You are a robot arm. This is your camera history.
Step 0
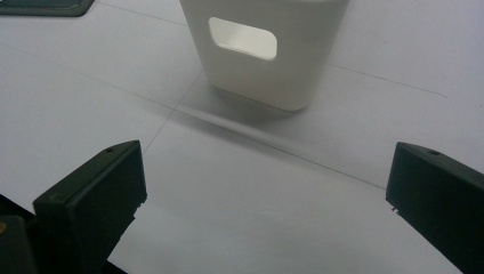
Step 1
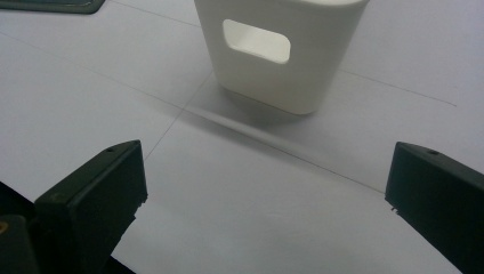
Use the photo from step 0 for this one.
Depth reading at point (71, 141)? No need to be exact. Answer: around 19 cm
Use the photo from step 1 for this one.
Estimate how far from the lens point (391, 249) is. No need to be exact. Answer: around 15 cm
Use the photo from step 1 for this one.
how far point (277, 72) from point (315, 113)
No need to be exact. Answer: around 6 cm
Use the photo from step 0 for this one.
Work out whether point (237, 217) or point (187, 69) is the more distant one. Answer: point (187, 69)
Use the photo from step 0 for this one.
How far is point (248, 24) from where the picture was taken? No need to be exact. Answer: around 13 cm
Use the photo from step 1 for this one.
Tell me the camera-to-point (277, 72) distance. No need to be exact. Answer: around 16 cm
